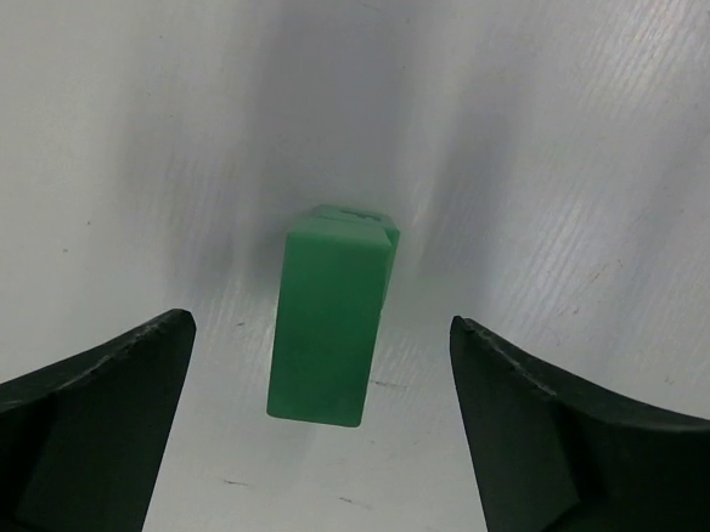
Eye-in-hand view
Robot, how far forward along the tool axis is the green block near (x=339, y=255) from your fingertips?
6mm
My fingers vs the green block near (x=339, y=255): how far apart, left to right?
7mm right
